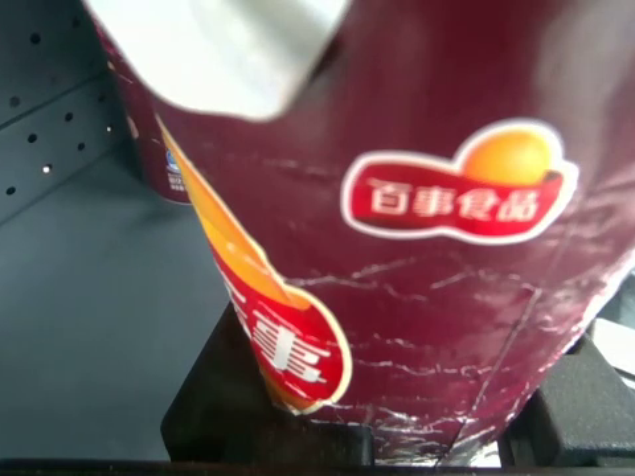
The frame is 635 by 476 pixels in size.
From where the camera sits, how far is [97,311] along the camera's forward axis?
0.246 m

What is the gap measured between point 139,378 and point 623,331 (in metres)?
0.443

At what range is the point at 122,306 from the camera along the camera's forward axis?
24.9 cm

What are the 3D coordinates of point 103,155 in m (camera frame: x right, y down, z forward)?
(-0.147, -0.057, 0.310)

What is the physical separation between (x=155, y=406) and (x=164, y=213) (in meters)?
0.125

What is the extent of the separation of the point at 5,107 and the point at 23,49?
0.104ft

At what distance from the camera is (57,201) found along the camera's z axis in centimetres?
28.3

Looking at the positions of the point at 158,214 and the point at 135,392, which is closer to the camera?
the point at 135,392

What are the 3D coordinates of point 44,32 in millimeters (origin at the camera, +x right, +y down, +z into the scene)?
(-141, -107, 235)

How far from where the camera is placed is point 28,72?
238 mm

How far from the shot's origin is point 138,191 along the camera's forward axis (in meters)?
0.300

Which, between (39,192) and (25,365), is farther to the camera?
(39,192)

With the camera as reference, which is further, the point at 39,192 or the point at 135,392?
the point at 39,192

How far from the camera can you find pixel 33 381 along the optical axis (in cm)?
22.0

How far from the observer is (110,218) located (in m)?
0.283

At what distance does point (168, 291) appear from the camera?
10.14 inches

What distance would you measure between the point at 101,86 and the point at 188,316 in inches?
6.17

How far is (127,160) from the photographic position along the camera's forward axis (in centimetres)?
31.3

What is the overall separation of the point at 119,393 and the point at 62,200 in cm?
13.5

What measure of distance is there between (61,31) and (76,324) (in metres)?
0.158

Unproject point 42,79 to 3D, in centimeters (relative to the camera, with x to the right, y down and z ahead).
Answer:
(-14.9, -8.6, 24.7)
